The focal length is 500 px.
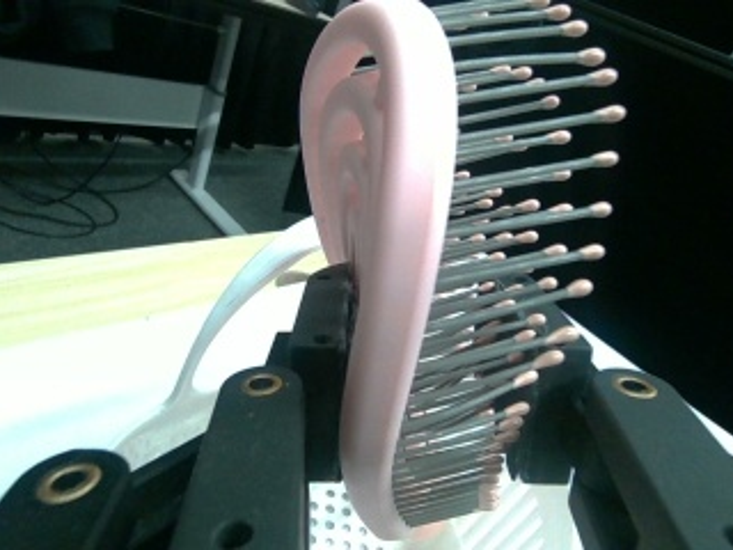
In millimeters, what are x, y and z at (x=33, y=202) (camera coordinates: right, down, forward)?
(-980, -212, 1467)

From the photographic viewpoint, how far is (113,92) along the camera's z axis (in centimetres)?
149.2

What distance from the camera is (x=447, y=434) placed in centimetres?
8.1

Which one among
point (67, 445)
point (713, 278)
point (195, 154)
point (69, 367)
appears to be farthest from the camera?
point (195, 154)

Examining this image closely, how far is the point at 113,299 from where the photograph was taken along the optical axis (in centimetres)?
33.5

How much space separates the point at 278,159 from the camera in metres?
2.396

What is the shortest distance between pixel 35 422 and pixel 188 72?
162.4 cm

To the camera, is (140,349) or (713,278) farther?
(713,278)

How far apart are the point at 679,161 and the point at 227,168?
65.44 inches

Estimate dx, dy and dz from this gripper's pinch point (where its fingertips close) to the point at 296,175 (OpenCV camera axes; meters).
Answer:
(-0.238, -0.333, 1.515)

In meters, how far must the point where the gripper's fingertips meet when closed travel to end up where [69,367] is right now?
0.228

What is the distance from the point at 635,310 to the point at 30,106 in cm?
167.9

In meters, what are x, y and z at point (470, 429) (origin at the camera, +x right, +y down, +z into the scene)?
(0.017, 0.025, 0.081)

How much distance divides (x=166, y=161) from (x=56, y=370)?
6.183ft

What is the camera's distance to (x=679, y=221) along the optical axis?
1096 millimetres

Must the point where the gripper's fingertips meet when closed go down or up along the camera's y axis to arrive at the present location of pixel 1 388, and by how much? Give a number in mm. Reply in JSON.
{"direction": "down", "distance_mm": 47}

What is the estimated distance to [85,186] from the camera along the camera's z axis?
1.634 m

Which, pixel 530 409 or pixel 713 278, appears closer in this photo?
pixel 530 409

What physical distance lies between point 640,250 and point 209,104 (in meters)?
1.380

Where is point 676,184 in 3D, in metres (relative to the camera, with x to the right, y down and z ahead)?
(0.689, -0.201, 1.086)

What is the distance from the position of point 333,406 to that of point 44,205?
170.6 centimetres

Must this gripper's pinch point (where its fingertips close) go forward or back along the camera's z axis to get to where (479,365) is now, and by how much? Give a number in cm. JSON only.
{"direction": "back", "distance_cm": 3.5}

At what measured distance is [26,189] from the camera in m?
1.507

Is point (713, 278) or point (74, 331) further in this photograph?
point (713, 278)

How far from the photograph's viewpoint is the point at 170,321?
12.58 inches

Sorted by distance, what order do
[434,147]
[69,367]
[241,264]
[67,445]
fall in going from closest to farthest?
[434,147] < [67,445] < [69,367] < [241,264]

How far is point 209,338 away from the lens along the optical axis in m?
0.134
